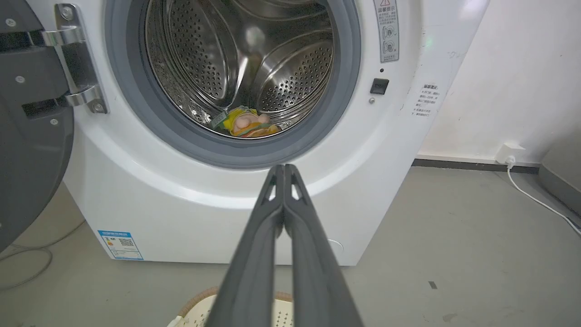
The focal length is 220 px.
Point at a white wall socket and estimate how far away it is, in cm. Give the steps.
Position in the image: (511, 149)
Opposite edges: (503, 164), (515, 143)
Apparent size = √((515 - 503)² + (164 - 143)²) = 24 px
Actual size ≈ 11.0 cm
Depth = focal length · actual size / apparent size = 220 · 11.0 / 24 = 100.8 cm
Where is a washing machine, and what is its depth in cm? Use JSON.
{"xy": [132, 73], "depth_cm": 30.1}
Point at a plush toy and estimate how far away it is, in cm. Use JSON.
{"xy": [243, 123], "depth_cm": 54.6}
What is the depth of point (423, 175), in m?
0.993
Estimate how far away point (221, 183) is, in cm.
41.8
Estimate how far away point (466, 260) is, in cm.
65.6
